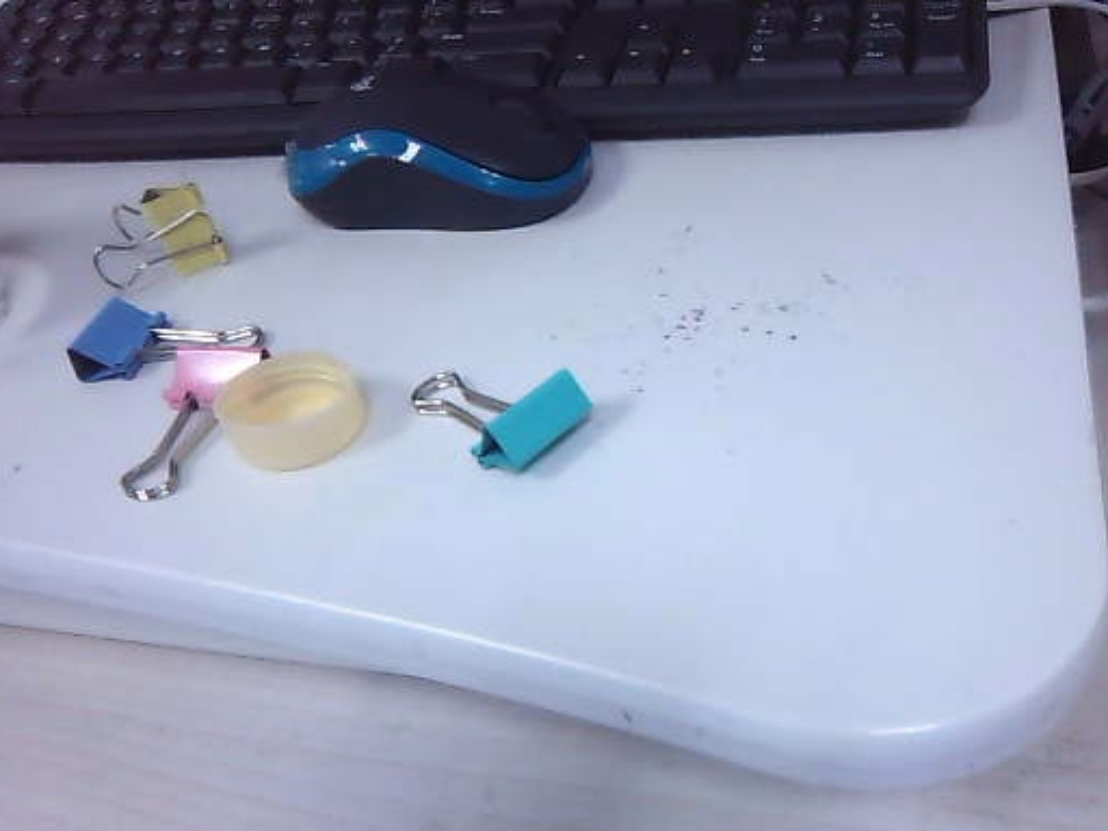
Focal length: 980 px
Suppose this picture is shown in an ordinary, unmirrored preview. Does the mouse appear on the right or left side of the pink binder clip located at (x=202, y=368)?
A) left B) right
B) right
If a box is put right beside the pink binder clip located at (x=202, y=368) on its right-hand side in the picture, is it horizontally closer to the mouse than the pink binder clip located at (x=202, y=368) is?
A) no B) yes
B) yes
